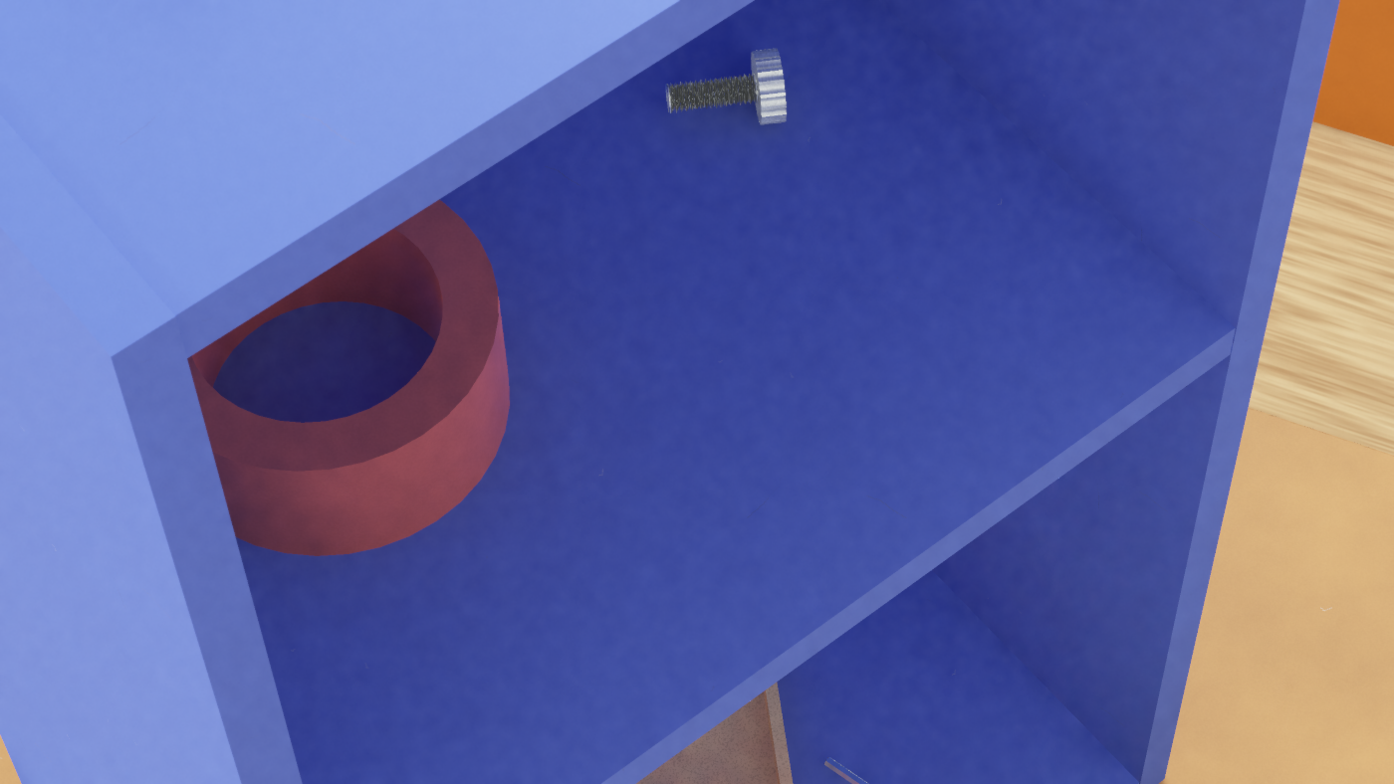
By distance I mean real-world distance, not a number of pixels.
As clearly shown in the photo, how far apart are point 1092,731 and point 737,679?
0.371 m

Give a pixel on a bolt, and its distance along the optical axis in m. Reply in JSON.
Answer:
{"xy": [739, 90], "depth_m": 1.046}

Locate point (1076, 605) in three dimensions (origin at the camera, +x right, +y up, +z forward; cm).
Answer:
(14.3, -8.1, 122.8)

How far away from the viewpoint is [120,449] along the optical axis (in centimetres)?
67.3

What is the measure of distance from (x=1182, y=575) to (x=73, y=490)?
19.75 inches

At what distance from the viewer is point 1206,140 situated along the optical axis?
3.153ft

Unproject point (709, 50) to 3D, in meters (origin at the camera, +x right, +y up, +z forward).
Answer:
(0.004, 0.113, 1.074)

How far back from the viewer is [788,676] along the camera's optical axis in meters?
1.302

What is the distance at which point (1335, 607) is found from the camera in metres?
1.332

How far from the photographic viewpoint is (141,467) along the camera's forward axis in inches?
26.19

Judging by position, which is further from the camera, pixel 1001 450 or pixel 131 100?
pixel 1001 450

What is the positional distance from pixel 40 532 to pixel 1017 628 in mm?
553

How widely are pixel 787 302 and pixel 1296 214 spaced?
1646mm

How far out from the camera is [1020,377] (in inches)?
39.40

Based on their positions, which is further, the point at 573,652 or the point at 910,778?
the point at 910,778

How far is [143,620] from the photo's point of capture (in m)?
0.768

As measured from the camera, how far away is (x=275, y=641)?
955 mm

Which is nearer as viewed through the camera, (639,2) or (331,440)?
(639,2)
